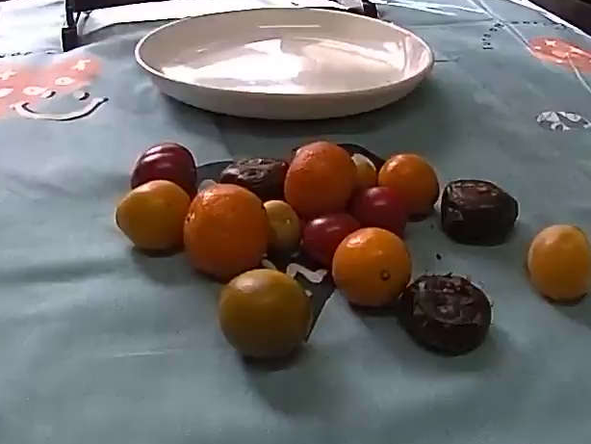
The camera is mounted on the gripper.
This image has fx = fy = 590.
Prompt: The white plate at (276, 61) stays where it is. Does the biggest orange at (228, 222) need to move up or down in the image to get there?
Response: Up.

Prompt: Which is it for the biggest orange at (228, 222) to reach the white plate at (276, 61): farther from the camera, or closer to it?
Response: Farther.

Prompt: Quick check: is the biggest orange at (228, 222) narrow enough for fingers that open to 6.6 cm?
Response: Yes.

